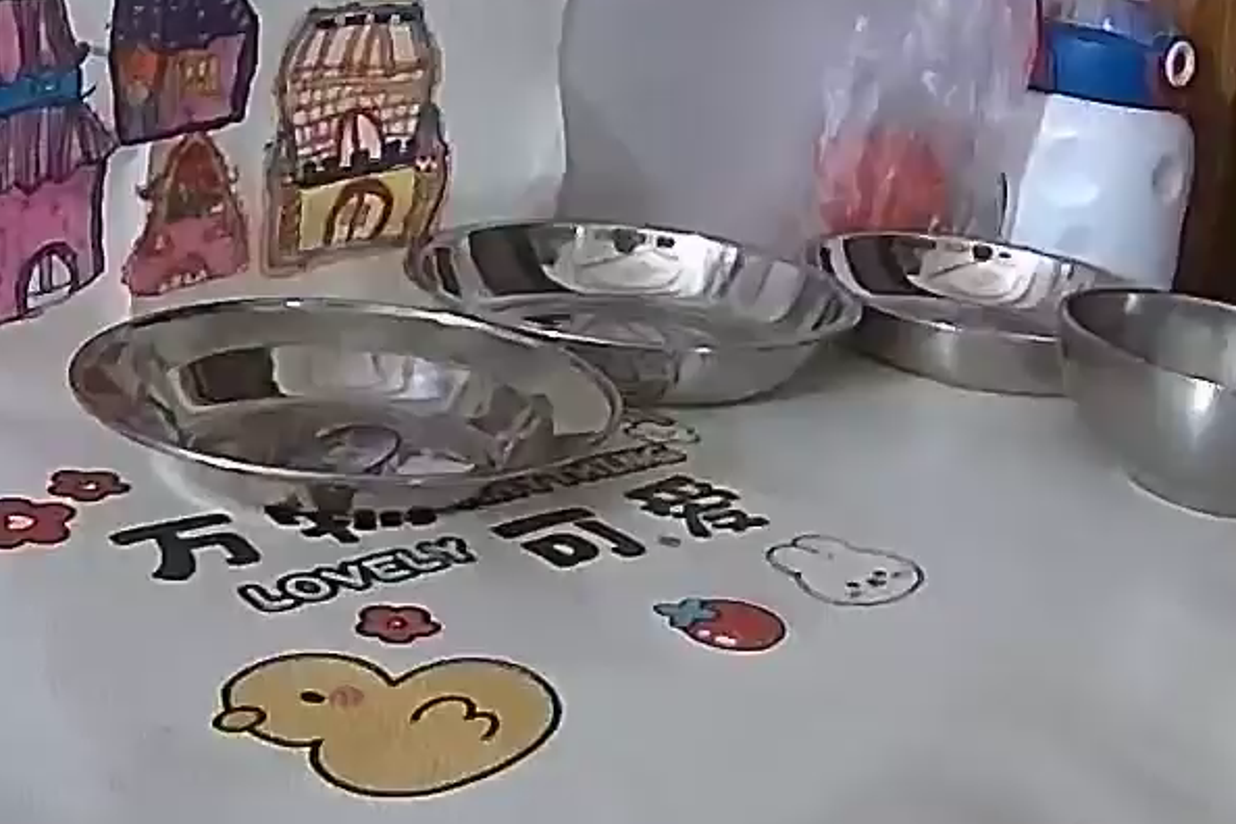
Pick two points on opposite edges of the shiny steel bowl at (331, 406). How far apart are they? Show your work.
True size ~ 15.8 cm
Opposite edges: (72, 384), (616, 429)
Apparent size = sqrt((616 - 72)**2 + (429 - 384)**2) = 546 px
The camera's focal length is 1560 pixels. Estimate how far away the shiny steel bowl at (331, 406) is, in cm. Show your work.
Distance = focal length * true size / apparent size = 1560 * 15.8 / 546 = 45.1 cm
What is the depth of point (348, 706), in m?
0.328
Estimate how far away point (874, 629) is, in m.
0.388
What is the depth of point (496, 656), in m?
0.356
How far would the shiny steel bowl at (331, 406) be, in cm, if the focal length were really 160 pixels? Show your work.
Distance = focal length * true size / apparent size = 160 * 15.8 / 546 = 4.6 cm
